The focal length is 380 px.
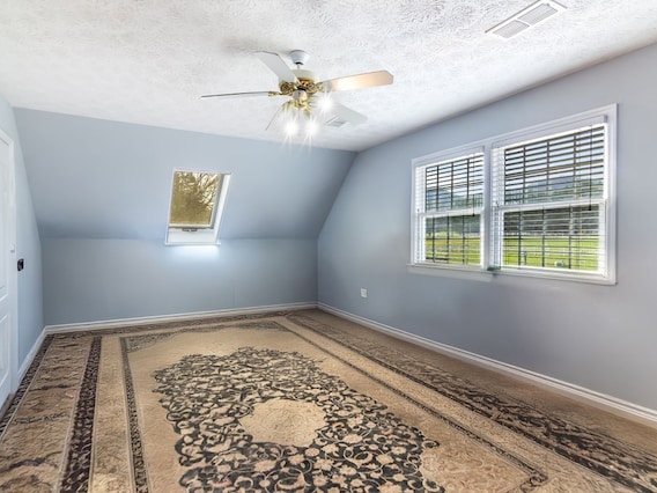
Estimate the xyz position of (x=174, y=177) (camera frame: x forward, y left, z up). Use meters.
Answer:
(4.88, 2.04, 0.91)

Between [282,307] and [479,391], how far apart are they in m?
3.80

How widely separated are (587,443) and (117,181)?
16.7 feet

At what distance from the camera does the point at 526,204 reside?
11.0ft

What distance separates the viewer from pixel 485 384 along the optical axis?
3.25 metres

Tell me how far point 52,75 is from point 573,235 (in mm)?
4201

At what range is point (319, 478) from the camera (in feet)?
6.53

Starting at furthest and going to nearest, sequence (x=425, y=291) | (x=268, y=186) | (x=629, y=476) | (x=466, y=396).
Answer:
(x=268, y=186) > (x=425, y=291) > (x=466, y=396) > (x=629, y=476)

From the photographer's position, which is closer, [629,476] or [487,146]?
[629,476]

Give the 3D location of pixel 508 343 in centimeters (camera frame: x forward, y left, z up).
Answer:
(346, -161, -87)

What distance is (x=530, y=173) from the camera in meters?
3.33

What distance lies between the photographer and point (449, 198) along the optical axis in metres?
4.11

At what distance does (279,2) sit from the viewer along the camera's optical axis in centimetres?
195

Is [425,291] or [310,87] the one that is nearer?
[310,87]

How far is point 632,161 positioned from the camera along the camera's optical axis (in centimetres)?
268

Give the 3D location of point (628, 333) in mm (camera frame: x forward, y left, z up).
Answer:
(2709, -2085, -608)

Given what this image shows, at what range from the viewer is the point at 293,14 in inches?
80.9

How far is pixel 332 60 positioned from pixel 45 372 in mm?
3726

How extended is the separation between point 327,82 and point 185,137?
105 inches

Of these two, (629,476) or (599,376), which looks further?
(599,376)

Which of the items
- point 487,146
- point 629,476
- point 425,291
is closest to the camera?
point 629,476

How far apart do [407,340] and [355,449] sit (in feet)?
7.95

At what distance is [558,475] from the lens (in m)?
2.06
